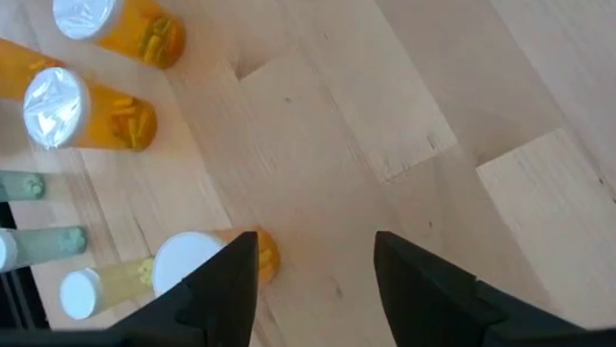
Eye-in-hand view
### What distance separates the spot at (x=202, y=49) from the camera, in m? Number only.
0.250

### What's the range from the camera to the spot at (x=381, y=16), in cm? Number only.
21.6

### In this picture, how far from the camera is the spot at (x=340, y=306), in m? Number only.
0.216

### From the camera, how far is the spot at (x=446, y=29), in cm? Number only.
20.5

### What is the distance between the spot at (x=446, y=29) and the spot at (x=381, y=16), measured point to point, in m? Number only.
0.036

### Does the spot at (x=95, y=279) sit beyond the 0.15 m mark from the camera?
Yes

